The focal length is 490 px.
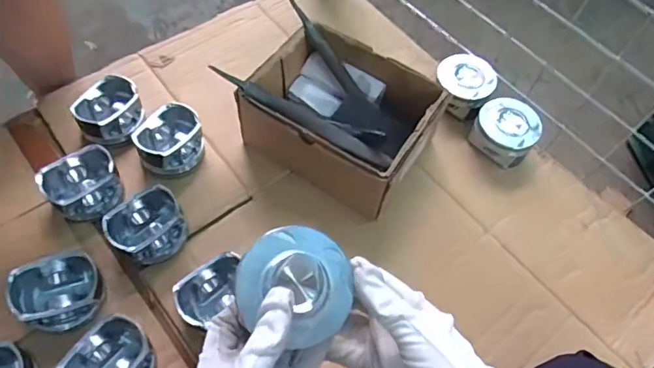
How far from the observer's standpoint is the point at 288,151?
59.2 centimetres

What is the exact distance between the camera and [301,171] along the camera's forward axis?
0.593 m

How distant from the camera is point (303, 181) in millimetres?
592

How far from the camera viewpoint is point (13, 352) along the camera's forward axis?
437 millimetres

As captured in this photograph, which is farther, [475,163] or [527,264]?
[475,163]

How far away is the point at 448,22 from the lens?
63.8 cm

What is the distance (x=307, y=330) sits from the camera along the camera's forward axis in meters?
0.306

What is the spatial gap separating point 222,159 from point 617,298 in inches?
18.77

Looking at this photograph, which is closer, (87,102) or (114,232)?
(114,232)

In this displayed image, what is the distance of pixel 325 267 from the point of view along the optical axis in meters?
0.315

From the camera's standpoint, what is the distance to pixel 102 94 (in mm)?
585

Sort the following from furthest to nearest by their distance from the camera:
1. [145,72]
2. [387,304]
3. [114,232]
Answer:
[145,72] > [114,232] > [387,304]

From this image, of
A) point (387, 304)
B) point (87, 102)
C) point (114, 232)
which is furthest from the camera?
point (87, 102)

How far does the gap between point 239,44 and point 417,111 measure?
27.2cm

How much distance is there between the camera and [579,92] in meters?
0.559

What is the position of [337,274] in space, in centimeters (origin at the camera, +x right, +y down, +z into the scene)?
(0.7, 5.8, 31.6)

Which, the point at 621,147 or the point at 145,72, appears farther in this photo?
the point at 145,72

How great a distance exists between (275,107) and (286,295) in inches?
11.40

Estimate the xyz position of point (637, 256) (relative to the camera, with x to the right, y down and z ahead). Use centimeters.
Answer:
(35.9, 8.4, 56.5)

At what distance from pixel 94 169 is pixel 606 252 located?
585 mm

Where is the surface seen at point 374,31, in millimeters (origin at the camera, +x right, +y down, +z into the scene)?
(69, -223, 715)

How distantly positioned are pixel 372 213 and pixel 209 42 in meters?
0.337

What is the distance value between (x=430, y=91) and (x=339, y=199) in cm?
16.2
